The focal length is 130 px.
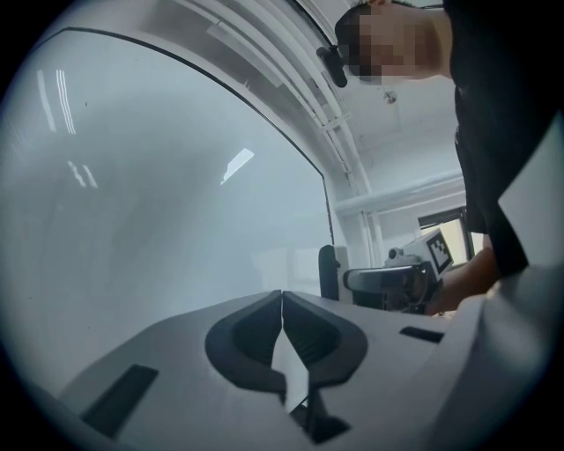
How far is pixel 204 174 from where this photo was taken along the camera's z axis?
0.192m

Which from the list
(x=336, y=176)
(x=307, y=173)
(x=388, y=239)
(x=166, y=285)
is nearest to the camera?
(x=166, y=285)

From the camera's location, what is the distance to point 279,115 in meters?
1.215

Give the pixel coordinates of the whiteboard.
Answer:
(158,194)

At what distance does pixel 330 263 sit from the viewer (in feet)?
0.530

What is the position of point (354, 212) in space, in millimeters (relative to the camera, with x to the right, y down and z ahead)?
(1133, -201, 1932)

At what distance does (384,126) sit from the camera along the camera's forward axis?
172.1cm

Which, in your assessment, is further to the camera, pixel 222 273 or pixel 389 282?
pixel 222 273

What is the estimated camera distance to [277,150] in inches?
15.15

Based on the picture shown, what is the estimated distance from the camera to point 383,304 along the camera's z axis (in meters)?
0.148

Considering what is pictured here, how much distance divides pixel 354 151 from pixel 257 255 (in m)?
2.212

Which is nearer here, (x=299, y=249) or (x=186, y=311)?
(x=186, y=311)

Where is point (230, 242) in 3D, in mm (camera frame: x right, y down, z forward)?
(-85, 28, 208)

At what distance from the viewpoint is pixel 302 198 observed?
1.451ft

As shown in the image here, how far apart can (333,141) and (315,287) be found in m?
1.911

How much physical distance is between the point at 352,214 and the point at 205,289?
2.233m

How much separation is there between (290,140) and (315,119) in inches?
49.67

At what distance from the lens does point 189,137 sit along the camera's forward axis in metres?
0.178
